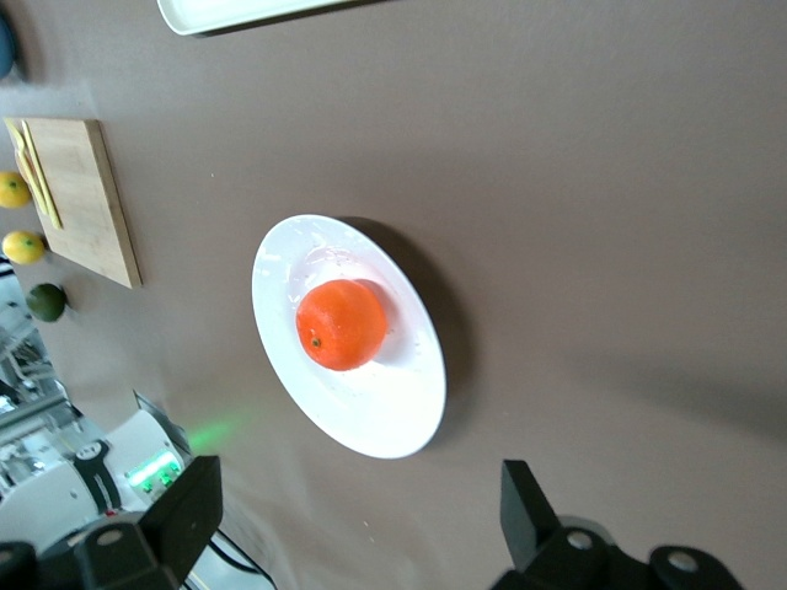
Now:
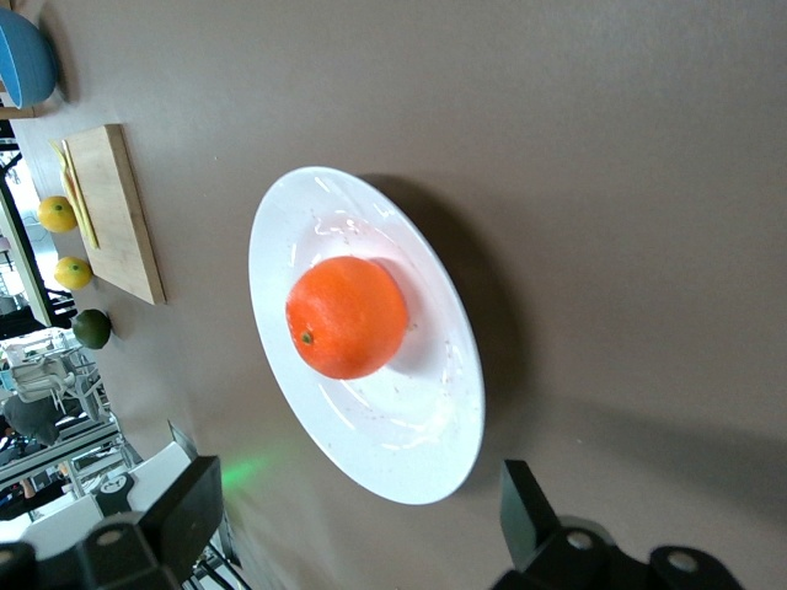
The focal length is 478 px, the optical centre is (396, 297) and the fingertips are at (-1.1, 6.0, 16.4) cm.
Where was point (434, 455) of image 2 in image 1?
[404, 422]
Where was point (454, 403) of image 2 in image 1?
[422, 386]
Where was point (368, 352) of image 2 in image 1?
[362, 353]
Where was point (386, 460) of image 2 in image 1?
[365, 426]
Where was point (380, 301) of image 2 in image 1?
[370, 316]
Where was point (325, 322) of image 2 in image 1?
[331, 333]
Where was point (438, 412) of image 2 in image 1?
[408, 391]
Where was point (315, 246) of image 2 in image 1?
[311, 265]
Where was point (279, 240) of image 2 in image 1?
[281, 258]
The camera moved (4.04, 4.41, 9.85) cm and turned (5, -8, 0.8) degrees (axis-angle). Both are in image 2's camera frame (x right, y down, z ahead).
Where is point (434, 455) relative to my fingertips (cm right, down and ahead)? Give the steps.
In image 1: (404, 422)
Lens distortion: small
Corrected for the turn = (404, 422) rotated by (-5, 8, -0.8) degrees = (475, 469)
Shift in x = 475 - 434 = 41 px
Pixels from centre = 475 - 396 = 79 px
Depth = (focal length * move right - pixels from centre * move ahead) / shift = (478 * 4.04 - 79 * 9.85) / 41 = (1931.12 - 778.15) / 41 = 1152.97 / 41 = 28.1 cm
Right of the camera = (x - centre x) * depth / focal length = (434 - 396) * 28.1 / 478 = 2.2 cm
Down from the camera = (y - centre y) * depth / focal length = (455 - 297) * 28.1 / 478 = 9.3 cm
From the fingertips = (right, down, depth) - fingertips = (2.2, 9.3, 28.1) - (-1.1, 6.0, 16.4) = (3.3, 3.3, 11.7) cm
Would the fingertips close on that exact spot? no
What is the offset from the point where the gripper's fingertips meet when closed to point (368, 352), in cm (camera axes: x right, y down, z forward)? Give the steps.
In image 1: (362, 353)
Lens distortion: small
Corrected for the turn = (362, 353) rotated by (-5, 8, -0.8) degrees = (430, 396)
Shift in x = 430 - 368 = 62 px
Pixels from centre = 430 - 396 = 34 px
Depth = (focal length * move right - pixels from centre * move ahead) / shift = (478 * 4.04 - 34 * 9.85) / 62 = (1931.12 - 334.9) / 62 = 1596.22 / 62 = 25.7 cm
Right of the camera = (x - centre x) * depth / focal length = (368 - 396) * 25.7 / 478 = -1.5 cm
Down from the camera = (y - centre y) * depth / focal length = (352 - 297) * 25.7 / 478 = 3.0 cm
From the fingertips = (right, down, depth) - fingertips = (-1.5, 3.0, 25.7) - (-1.1, 6.0, 16.4) = (-0.4, -3.0, 9.3) cm
Would the fingertips close on that exact spot? no
